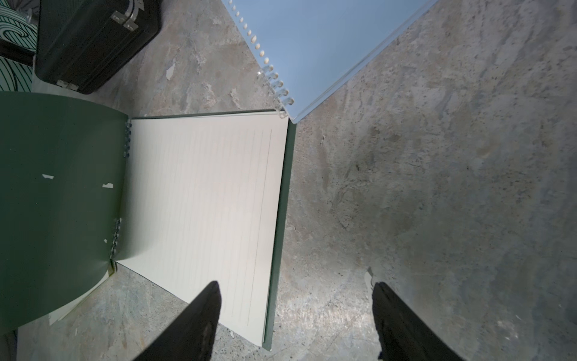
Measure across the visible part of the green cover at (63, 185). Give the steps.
Actual span ≈ 20.4 cm
Edge pixels: (63, 97), (63, 304)
Span in the image = 304 - 97 = 207 px
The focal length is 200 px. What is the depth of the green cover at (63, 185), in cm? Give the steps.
Depth = focal length * actual span / span in the image = 200 * 20.4 / 207 = 19.7 cm
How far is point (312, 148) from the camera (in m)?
0.16
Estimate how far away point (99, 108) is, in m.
0.24
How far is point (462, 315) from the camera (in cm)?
11.4
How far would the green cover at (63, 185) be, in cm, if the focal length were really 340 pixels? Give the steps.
Depth = focal length * actual span / span in the image = 340 * 20.4 / 207 = 33.5 cm
